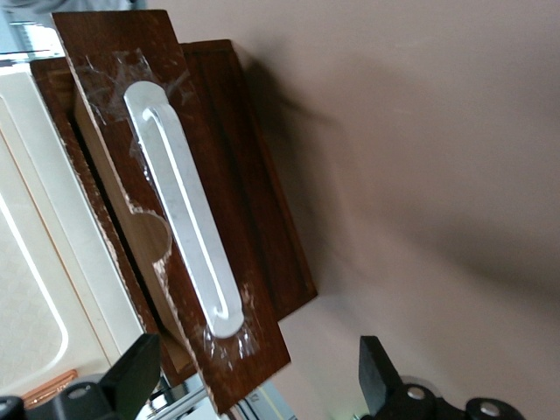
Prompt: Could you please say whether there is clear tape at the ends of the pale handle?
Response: Yes, there is.

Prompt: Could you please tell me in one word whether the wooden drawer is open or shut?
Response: Open

Prompt: Please determine how far apart the spot at pixel (202,124) and the long white-silver bar handle at (188,211) are. I need it in millimetres.
Response: Approx. 77 mm.

Prompt: The spot at pixel (32,83) — depth (millimetres)?
Response: Approx. 325 mm.

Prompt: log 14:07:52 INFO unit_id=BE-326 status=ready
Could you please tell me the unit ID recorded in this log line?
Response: The unit ID recorded is BE-326.

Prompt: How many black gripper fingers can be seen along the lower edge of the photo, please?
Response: Two gripper fingers

